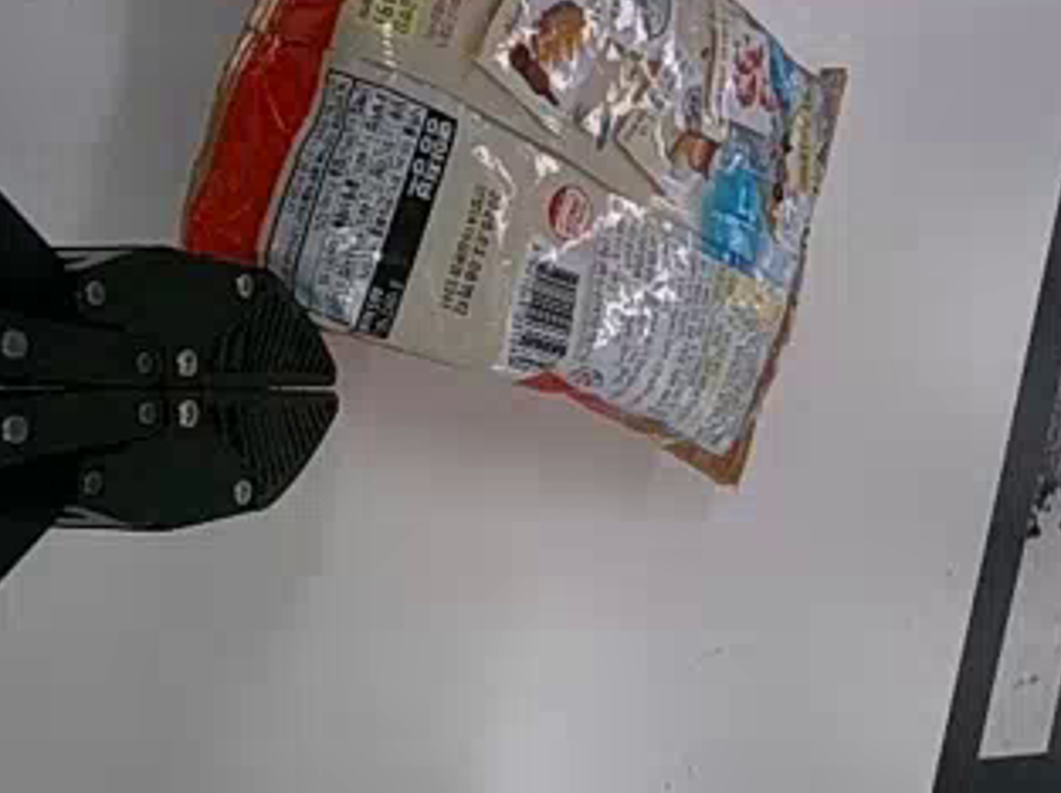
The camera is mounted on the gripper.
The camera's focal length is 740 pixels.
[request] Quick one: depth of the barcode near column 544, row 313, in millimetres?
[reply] 210
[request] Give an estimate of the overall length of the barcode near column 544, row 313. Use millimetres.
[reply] 31
